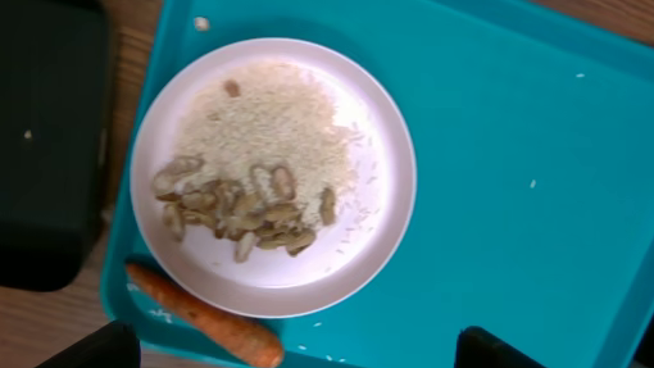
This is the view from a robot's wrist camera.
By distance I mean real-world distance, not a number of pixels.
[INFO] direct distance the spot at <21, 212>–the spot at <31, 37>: 4.5 inches
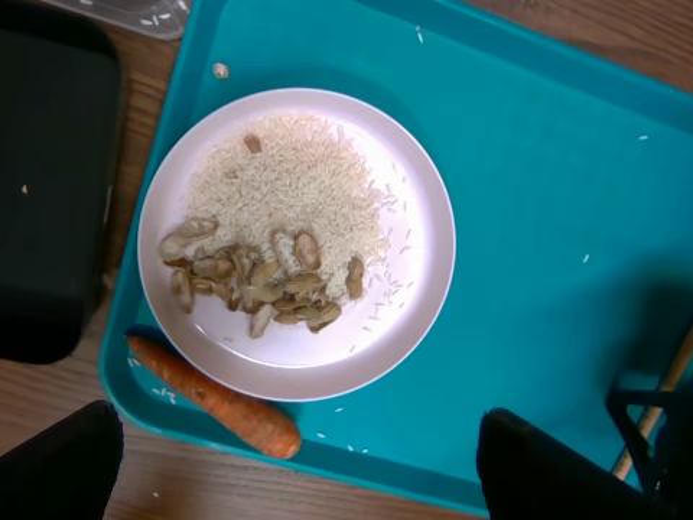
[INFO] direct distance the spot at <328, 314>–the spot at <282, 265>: 1.8 inches
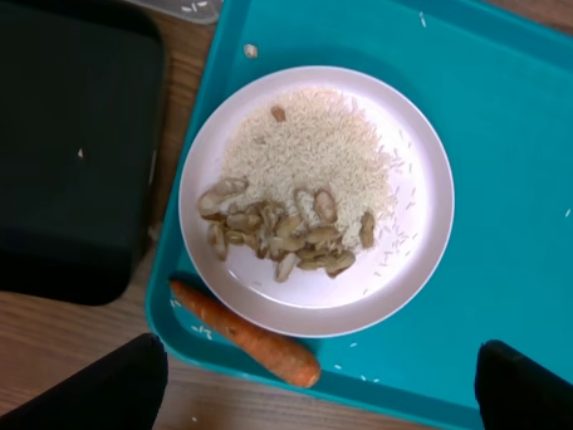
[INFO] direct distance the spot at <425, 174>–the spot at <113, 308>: 9.8 inches
